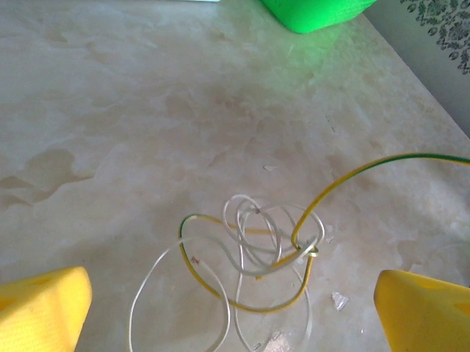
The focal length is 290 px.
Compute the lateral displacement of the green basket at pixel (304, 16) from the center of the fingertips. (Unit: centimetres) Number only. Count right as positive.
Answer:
8.5
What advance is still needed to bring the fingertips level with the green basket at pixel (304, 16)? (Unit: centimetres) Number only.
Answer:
32.2
